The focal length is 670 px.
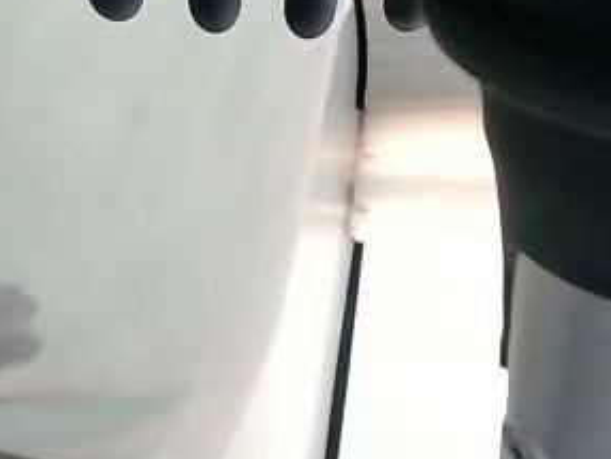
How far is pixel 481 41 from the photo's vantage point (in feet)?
0.217

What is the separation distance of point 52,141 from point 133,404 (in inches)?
7.88

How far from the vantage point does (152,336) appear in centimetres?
41.5

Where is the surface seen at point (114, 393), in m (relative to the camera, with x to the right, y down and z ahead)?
(-0.115, 0.098, 0.404)

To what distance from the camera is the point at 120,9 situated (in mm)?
158

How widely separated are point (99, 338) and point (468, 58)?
34.0 cm

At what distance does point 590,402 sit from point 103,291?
1.032 ft

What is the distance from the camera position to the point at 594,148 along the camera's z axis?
0.065 metres

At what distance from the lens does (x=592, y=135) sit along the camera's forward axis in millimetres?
63

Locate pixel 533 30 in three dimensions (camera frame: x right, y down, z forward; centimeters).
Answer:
(2.1, -1.8, 6.2)

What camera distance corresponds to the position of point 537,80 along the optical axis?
63 millimetres

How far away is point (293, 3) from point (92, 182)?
0.625 ft

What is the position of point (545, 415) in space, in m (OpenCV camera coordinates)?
(0.030, 0.023, 0.091)

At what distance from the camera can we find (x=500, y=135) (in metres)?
0.073

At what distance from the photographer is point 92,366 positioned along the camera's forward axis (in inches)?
14.88

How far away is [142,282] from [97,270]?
4.2 cm

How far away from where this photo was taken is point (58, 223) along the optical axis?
0.315 m
